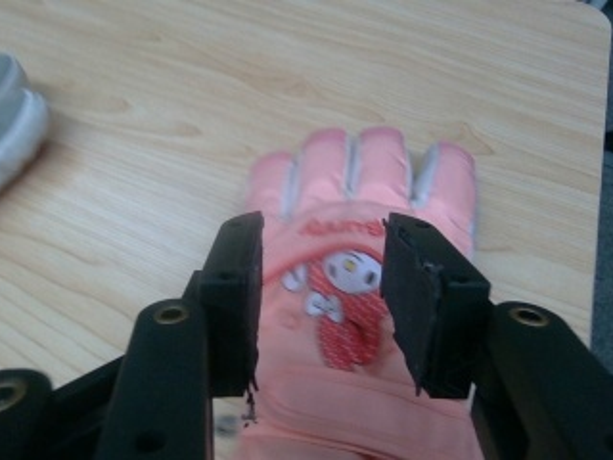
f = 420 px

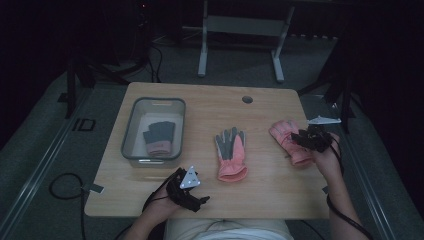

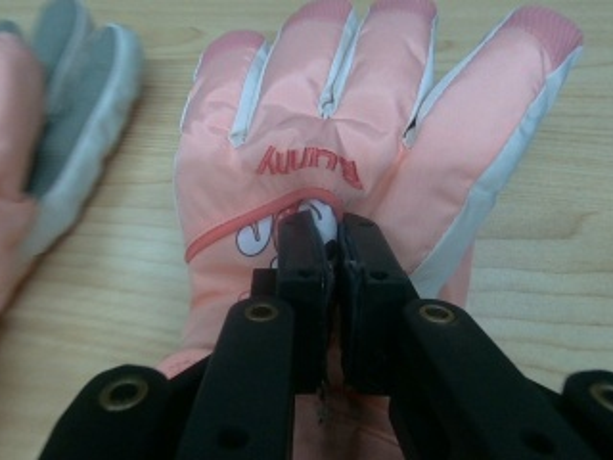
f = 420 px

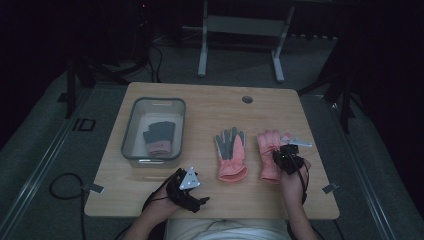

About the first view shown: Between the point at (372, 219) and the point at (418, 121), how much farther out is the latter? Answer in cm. about 9.7cm
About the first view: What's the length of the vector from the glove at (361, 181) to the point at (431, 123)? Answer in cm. about 10.4cm
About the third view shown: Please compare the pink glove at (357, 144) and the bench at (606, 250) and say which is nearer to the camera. the pink glove
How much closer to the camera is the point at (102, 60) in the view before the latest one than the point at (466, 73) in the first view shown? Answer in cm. 11.5cm
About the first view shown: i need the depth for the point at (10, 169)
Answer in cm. about 19.9cm
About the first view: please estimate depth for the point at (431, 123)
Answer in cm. about 26.1cm
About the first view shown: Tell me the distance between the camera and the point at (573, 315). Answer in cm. about 20.6cm
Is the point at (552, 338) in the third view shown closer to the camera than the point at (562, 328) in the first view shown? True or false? false
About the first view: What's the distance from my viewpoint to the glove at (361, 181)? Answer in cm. about 18.3cm
